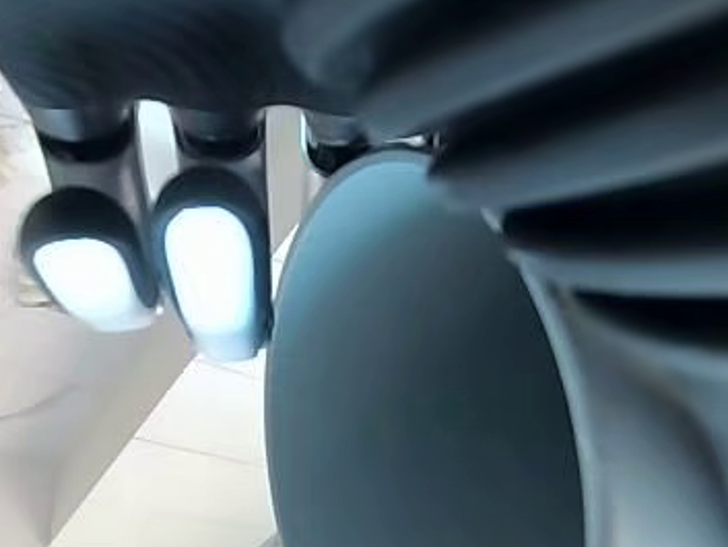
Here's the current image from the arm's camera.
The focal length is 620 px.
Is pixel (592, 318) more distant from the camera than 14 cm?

no

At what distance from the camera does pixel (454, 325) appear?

Depth: 13.4 cm.

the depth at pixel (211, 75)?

Estimated at 8.3 cm.

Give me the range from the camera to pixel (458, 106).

I'd estimate 6.2 cm.

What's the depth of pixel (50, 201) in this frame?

Close to 10.6 cm.

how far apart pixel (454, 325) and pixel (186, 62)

It comes to 7.8 cm.

